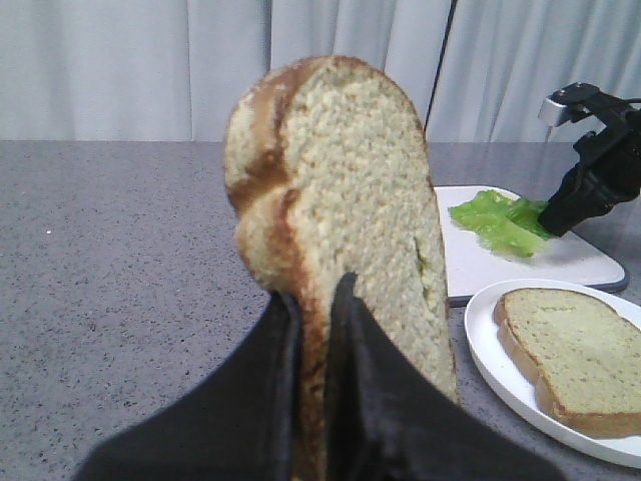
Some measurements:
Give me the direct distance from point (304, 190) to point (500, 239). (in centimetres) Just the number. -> 44.7
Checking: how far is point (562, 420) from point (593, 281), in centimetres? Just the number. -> 22.0
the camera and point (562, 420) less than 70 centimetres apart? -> yes
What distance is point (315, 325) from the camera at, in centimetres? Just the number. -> 11.1
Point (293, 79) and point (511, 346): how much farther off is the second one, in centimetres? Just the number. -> 24.2
